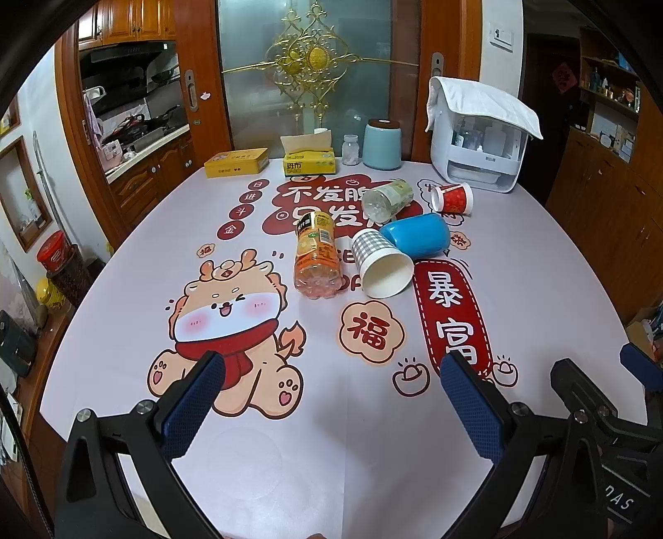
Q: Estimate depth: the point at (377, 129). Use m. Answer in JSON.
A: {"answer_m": 0.575}
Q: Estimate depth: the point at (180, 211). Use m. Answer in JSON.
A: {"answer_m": 0.537}
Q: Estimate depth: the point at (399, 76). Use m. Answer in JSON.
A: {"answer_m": 0.558}
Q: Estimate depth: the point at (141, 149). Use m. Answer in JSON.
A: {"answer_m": 1.136}
